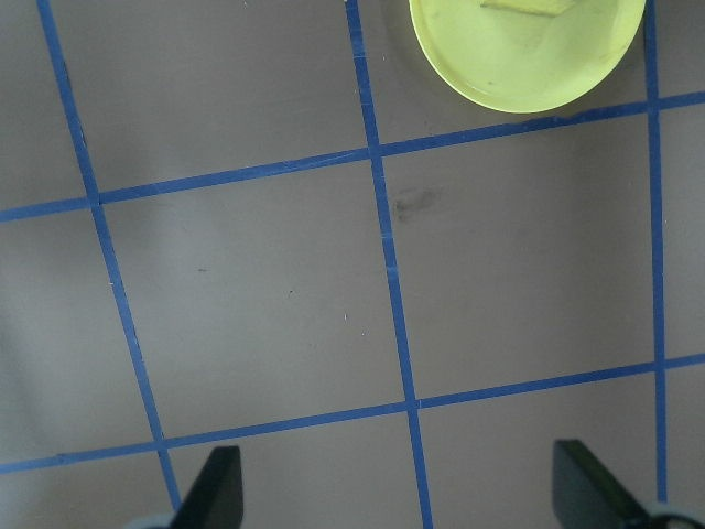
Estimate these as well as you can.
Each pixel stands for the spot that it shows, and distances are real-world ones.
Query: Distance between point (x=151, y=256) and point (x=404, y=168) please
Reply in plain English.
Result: The distance of point (x=151, y=256) from point (x=404, y=168) is about 9.2 inches.
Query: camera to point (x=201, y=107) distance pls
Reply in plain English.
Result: Along the camera's viewing axis, point (x=201, y=107) is 16.5 inches out.
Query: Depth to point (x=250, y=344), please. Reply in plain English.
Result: Point (x=250, y=344) lies at roughly 18.5 inches from the camera.
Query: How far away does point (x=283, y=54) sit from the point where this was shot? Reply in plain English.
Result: The z-distance from the camera to point (x=283, y=54) is 16.2 inches.
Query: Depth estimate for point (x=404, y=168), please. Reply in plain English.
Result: Point (x=404, y=168) lies at roughly 17.1 inches from the camera.
